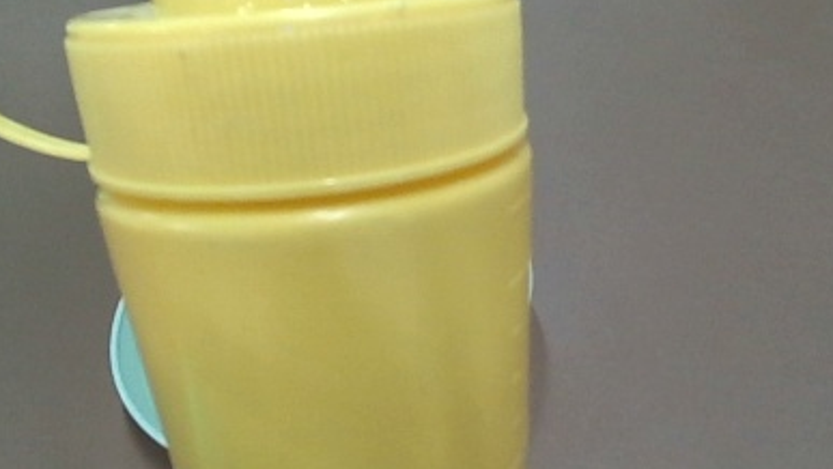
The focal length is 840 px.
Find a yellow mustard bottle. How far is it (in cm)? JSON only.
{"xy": [304, 119], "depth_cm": 7.6}
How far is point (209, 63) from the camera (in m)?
0.074
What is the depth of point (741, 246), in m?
0.404
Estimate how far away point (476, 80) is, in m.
0.082
